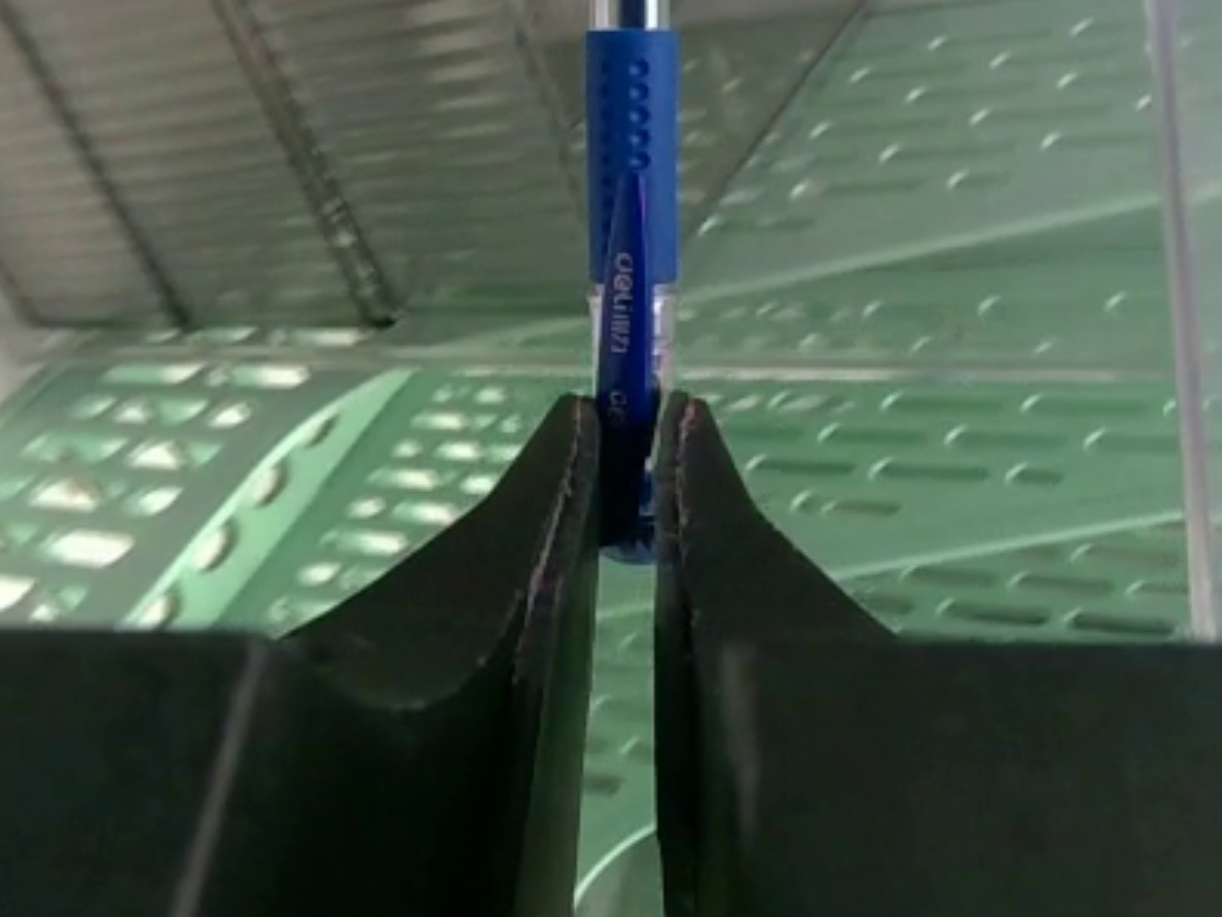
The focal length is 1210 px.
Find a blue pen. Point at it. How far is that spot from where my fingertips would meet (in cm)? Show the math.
Where the fingertips would meet: at (631, 424), depth: about 14.9 cm
Blue pen: at (631, 47), depth: about 13.6 cm
Forward = object depth - fingertip depth = 13.6 - 14.9 = -1.3 cm
Right of the fingertips: about 0.0 cm
Down from the fingertips: about -4.4 cm
Distance = sqrt(forward^2 + right^2 + down^2) = sqrt((-1.3)^2 + 0.0^2 + (-4.4)^2) = 4.6 cm
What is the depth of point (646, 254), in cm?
13.8
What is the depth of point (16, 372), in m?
0.272
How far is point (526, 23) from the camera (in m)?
0.179
